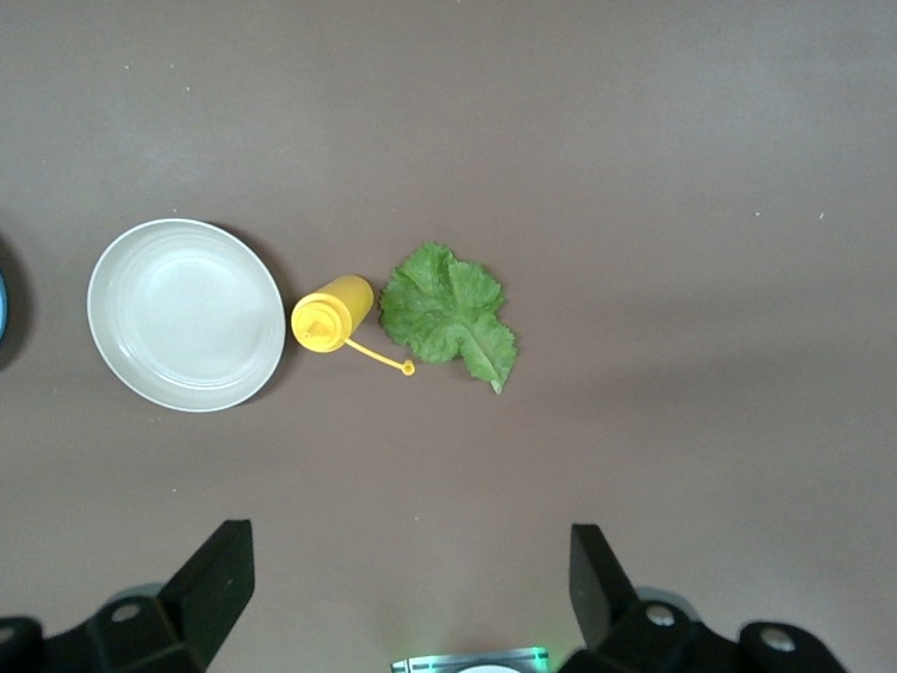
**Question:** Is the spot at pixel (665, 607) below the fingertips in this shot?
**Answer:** Yes.

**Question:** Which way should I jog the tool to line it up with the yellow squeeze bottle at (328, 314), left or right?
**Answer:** Left.

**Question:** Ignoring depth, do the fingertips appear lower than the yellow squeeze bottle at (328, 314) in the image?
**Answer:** Yes.

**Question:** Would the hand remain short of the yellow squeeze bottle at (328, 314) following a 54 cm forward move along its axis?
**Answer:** no

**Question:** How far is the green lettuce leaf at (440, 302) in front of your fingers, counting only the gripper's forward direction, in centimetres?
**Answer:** 39.1 cm from the fingertips.

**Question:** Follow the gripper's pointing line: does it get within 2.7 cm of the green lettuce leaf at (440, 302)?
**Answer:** no

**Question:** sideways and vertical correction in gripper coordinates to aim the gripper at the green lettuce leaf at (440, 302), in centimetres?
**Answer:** The sideways and vertical offset from the gripper's axis to the green lettuce leaf at (440, 302) is 0.3 cm to the right and 5.2 cm up.

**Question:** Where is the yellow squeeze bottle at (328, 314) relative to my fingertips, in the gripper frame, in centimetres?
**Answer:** The gripper should go 8.0 cm to the left, 4.9 cm up and 25.5 cm forward.

